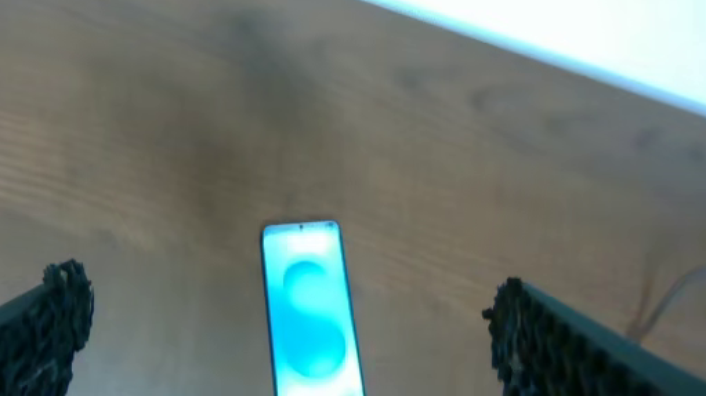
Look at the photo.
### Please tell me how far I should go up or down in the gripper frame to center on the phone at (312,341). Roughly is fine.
It's 24 cm down in the gripper's frame.

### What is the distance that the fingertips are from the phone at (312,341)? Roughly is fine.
Something like 31 cm.

